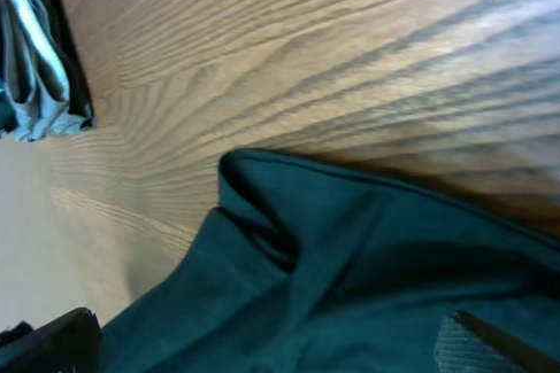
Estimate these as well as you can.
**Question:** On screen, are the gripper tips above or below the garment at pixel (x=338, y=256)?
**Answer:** below

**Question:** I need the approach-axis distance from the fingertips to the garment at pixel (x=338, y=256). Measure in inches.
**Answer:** 3in

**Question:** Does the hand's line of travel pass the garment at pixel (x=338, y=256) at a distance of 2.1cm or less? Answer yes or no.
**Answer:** no

